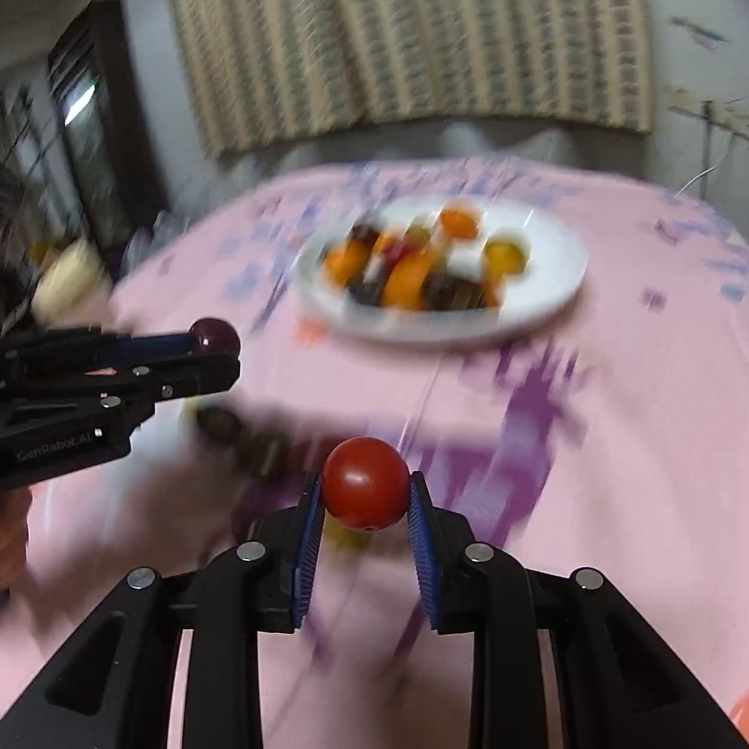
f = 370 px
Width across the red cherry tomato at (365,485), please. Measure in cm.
~2.7 centimetres
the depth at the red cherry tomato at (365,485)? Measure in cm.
~10.8 centimetres
